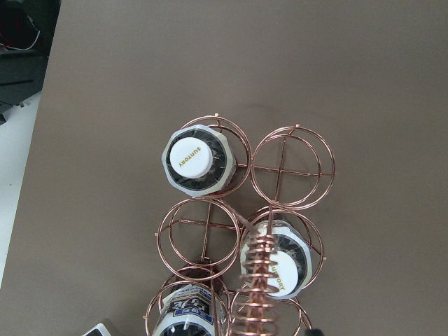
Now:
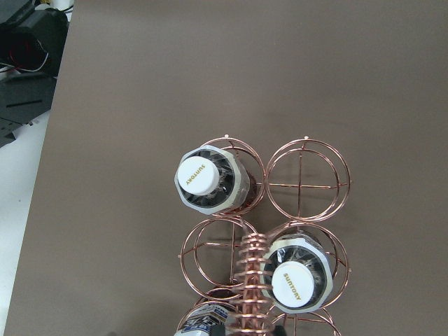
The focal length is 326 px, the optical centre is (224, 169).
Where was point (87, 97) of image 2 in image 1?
[79, 81]
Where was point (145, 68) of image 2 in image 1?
[140, 51]
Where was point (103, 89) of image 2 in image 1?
[97, 72]
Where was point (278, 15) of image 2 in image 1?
out of view
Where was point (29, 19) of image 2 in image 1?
out of view
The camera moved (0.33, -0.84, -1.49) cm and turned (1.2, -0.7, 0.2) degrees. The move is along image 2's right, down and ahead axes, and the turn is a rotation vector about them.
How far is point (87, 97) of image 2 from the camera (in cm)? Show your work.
Match in image 1: (79, 81)
Lens distortion: small
Corrected for the turn = (79, 81) rotated by (-1.2, 0.7, -0.2) degrees = (84, 89)
Disparity in y = 89 - 97 = -8 px, too small to triangulate
Depth by eye ≈ 49.1 cm
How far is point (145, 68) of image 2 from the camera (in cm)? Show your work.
Match in image 1: (140, 51)
Lens distortion: small
Corrected for the turn = (140, 51) rotated by (-1.2, 0.7, -0.2) degrees = (144, 59)
Disparity in y = 59 - 68 = -9 px, too small to triangulate
Depth by eye ≈ 48.8 cm
